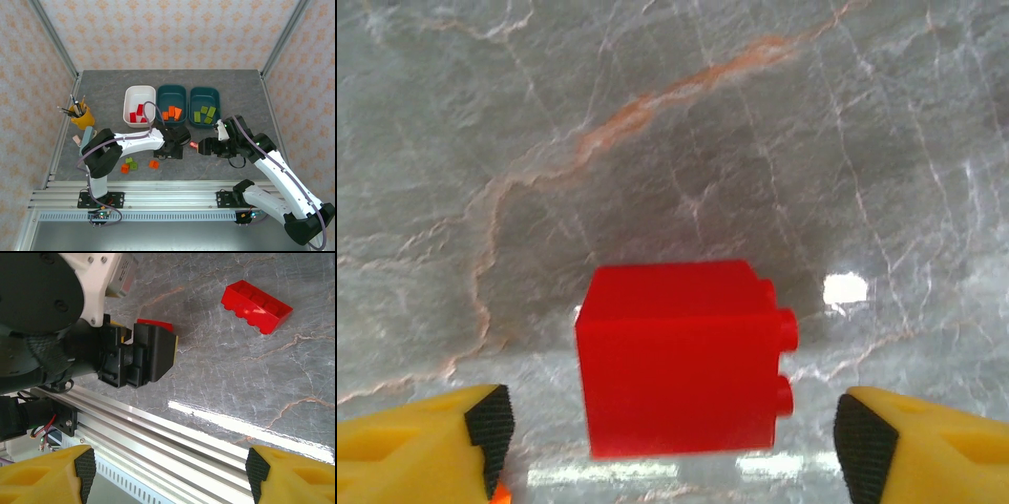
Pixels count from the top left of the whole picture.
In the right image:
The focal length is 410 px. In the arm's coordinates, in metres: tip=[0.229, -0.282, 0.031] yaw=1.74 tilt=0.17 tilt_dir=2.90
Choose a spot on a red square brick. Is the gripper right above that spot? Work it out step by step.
Red square brick: at (678, 357)
Where the gripper would land: (673, 405)
Error right in the picture: about 0.000 m
Error up in the picture: about 0.019 m
Picture right, in the arm's axes = (cos(yaw), sin(yaw)) = (cos(1.74), sin(1.74)) = (-0.168, 0.986)
Picture up, in the arm's axes = (-sin(yaw), cos(yaw)) = (-0.986, -0.168)
Move = error right * picture right + error up * picture up = 0.000 * (-0.168, 0.986) + 0.019 * (-0.986, -0.168) = (-0.019, -0.003) m
Goal = tip + move = (0.229, -0.282) + (-0.019, -0.003) = (0.210, -0.285) m
Distance to move = sqrt((-0.019)^2 + (-0.003)^2) = 0.019 m
Lined up (within 0.02 m)? 0.019 < 0.02, so yes
